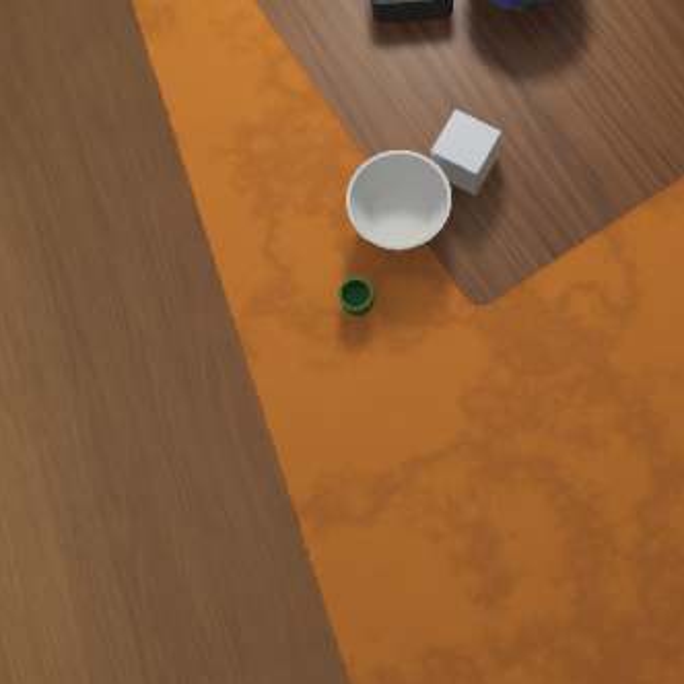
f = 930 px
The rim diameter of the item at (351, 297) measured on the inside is 2.7 cm.
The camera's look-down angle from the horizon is 74 degrees.
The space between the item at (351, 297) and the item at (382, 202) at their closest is 3.5 cm.
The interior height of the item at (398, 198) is 4.1 cm.
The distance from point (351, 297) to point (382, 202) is 10.3 cm.
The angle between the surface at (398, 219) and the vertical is 90 degrees.
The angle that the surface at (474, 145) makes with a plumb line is 90 degrees.
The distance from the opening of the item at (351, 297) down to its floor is 2.1 cm.
